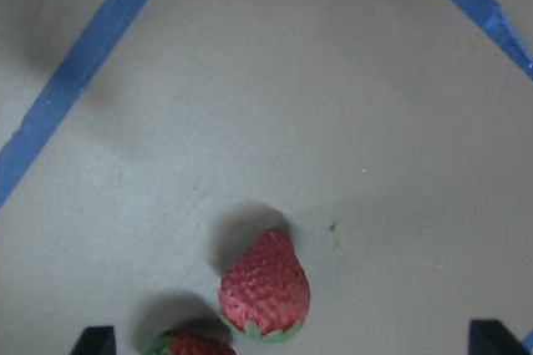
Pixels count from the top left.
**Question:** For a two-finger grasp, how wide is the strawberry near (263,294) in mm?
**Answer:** 30 millimetres.

